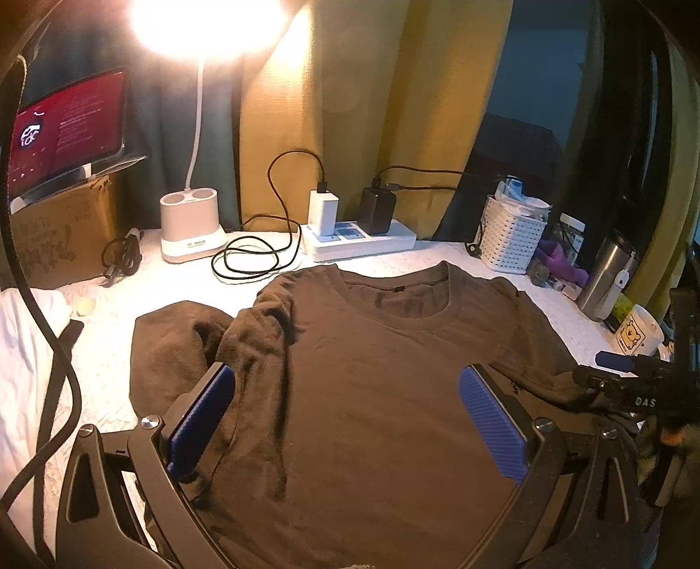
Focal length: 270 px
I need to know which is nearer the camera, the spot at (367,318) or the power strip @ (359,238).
The closer one is the spot at (367,318).

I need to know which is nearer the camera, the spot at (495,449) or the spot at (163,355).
The closer one is the spot at (495,449).

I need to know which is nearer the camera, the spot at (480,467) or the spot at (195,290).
The closer one is the spot at (480,467).

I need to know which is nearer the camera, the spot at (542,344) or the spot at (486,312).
The closer one is the spot at (542,344).

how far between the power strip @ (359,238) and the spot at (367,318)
roughly 147 millimetres

